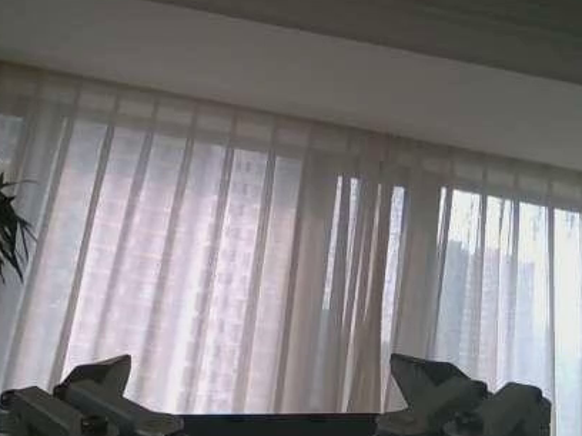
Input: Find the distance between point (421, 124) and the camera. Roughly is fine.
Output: Estimated at 2.5 m.
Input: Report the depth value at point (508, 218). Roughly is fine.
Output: Roughly 2.9 m.
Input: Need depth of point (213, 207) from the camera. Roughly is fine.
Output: Roughly 2.6 m.
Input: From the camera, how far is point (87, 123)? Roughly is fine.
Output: Estimated at 2.6 m.
